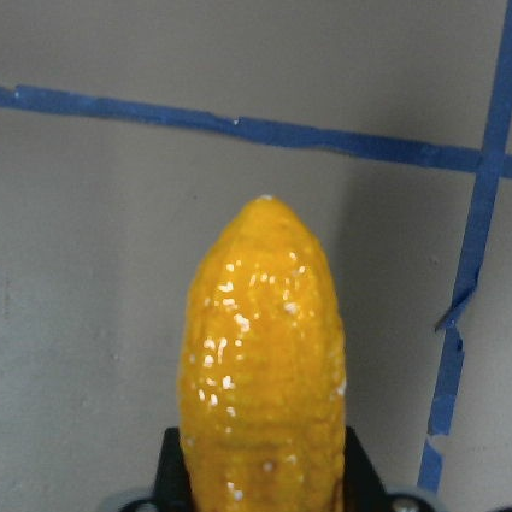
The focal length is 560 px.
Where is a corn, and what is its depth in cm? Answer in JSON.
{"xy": [260, 380], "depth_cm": 13.0}
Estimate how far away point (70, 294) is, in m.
0.231
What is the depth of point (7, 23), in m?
0.214
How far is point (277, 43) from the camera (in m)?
0.217
